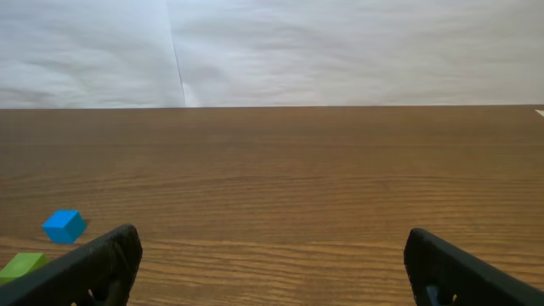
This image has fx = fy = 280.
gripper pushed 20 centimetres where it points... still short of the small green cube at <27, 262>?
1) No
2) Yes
1
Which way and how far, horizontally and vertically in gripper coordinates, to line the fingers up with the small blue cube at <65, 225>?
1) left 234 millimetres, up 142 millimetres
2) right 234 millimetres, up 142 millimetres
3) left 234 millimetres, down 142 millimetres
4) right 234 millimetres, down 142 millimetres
3
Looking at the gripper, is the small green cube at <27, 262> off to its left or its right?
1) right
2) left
2
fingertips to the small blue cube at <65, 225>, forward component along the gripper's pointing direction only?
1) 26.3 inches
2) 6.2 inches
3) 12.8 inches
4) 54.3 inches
2
